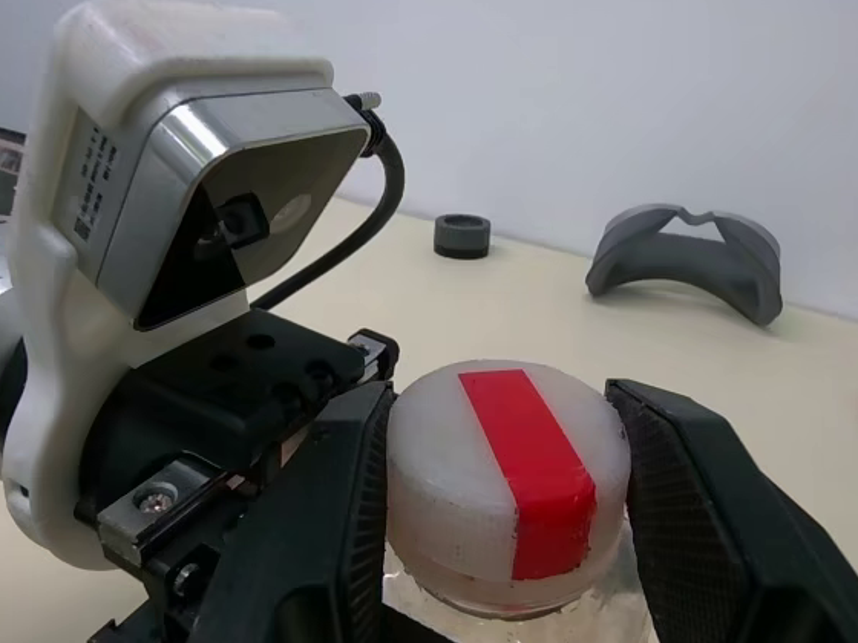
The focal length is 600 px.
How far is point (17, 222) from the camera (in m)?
0.098
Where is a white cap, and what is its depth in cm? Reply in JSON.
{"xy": [509, 453], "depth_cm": 8.5}
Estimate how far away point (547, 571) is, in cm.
8.3
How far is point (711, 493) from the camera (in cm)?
6.7
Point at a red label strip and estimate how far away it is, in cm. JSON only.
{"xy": [549, 481], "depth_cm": 8.0}
